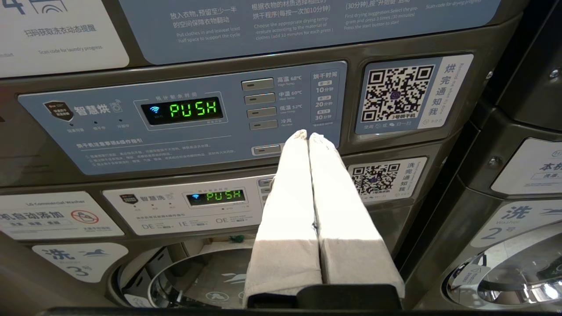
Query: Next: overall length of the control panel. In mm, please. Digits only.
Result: 278
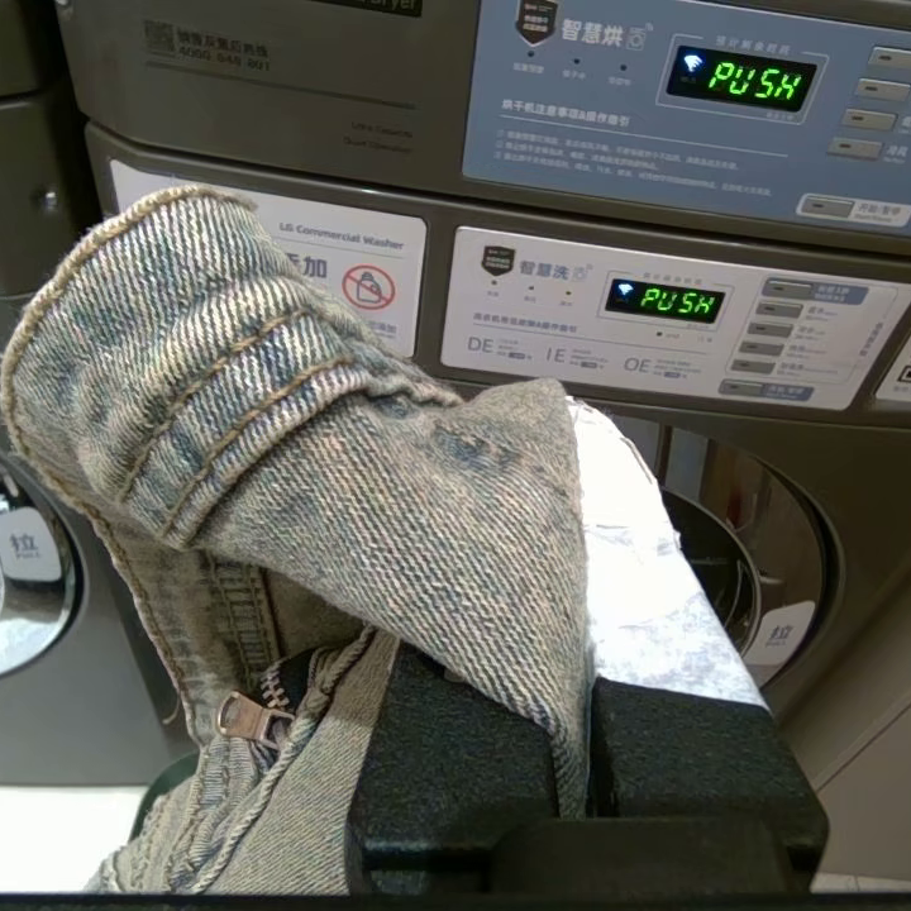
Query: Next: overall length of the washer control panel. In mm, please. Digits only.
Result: 282
